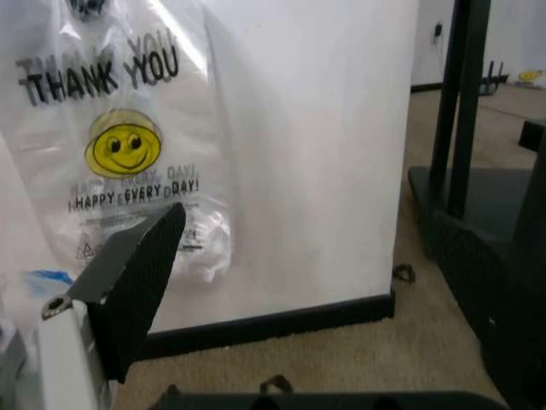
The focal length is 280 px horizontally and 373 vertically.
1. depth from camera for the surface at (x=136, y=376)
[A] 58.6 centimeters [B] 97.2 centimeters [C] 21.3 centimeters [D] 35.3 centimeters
[A] 58.6 centimeters
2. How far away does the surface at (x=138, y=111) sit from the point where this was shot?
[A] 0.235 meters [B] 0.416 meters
[B] 0.416 meters
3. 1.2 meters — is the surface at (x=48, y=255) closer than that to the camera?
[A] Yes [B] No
[A] Yes
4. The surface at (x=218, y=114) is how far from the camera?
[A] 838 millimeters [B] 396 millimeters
[B] 396 millimeters
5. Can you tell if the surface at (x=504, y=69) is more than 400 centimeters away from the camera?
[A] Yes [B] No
[B] No
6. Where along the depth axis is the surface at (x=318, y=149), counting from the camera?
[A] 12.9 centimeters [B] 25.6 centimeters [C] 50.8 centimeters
[C] 50.8 centimeters
